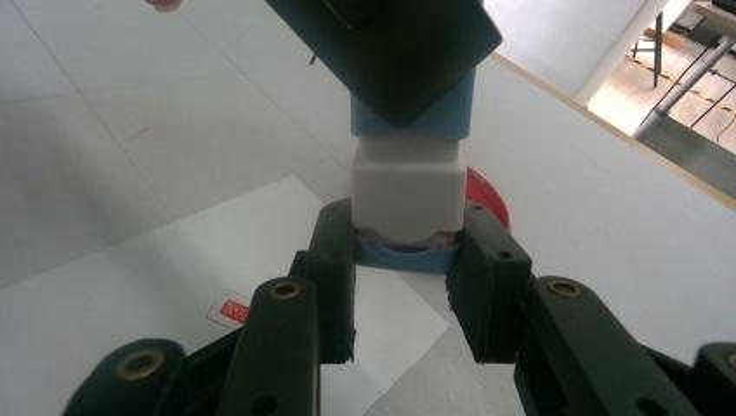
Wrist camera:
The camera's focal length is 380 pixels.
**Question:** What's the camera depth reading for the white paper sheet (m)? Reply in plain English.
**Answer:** 0.136 metres from the camera.

